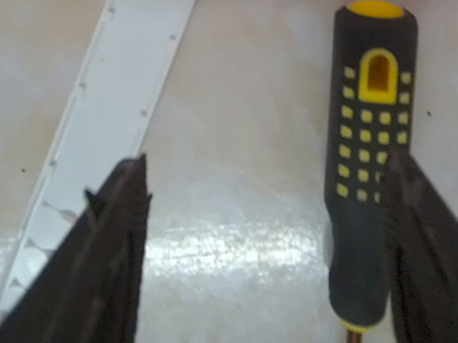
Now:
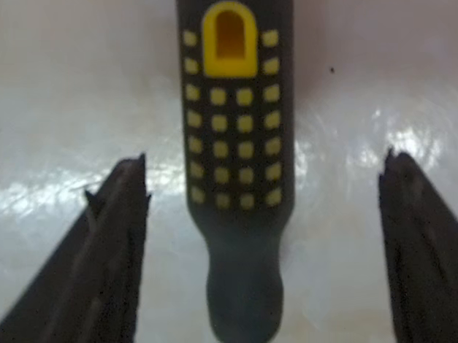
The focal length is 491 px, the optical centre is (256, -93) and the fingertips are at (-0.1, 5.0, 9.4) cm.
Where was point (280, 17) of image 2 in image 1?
[410, 64]
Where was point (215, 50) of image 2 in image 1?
[368, 83]
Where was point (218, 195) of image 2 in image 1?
[358, 191]
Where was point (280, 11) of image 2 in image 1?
[411, 60]
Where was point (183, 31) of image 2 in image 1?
[343, 68]
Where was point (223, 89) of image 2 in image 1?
[370, 111]
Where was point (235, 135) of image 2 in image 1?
[376, 146]
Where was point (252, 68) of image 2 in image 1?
[392, 98]
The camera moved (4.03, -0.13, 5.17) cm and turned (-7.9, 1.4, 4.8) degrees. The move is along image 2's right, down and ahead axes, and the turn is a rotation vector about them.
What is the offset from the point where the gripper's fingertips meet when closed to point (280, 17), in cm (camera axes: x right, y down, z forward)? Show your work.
Same point in image 1: (410, 64)
Lens distortion: small
Without the rotation = (410, 64) rotated by (7.9, -1.4, -4.8) degrees = (402, -21)
Parallax in x = 402 - 280 = 122 px
Pixels from centre = 402 - 256 = 146 px
Depth = (focal length × move right - pixels from centre × move ahead) / parallax = (491 × 4.03 - 146 × 5.17) / 122 = (1978.73 - 754.82) / 122 = 1223.91 / 122 = 10.0 cm
Right of the camera = (x - centre x) × depth / focal length = (280 - 256) × 10.0 / 491 = 0.5 cm
Down from the camera = (y - centre y) × depth / focal length = (17 - (-93)) × 10.0 / 491 = 2.2 cm
From the fingertips = (right, down, depth) - fingertips = (0.5, 2.2, 10.0) - (-0.1, 5.0, 9.4) = (0.6, -2.8, 0.6) cm
Between the fingers? no
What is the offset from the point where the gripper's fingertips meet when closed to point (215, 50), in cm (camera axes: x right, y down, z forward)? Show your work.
Same point in image 1: (368, 83)
Lens distortion: small
Without the rotation = (368, 83) rotated by (7.9, -1.4, -4.8) degrees = (362, 0)
Parallax in x = 362 - 215 = 147 px
Pixels from centre = 362 - 256 = 106 px
Depth = (focal length × move right - pixels from centre × move ahead) / parallax = (491 × 4.03 - 106 × 5.17) / 147 = (1978.73 - 548.02) / 147 = 1430.71 / 147 = 9.7 cm
Right of the camera = (x - centre x) × depth / focal length = (215 - 256) × 9.7 / 491 = -0.8 cm
Down from the camera = (y - centre y) × depth / focal length = (50 - (-93)) × 9.7 / 491 = 2.8 cm
From the fingertips = (right, down, depth) - fingertips = (-0.8, 2.8, 9.7) - (-0.1, 5.0, 9.4) = (-0.7, -2.2, 0.3) cm
Between the fingers? no
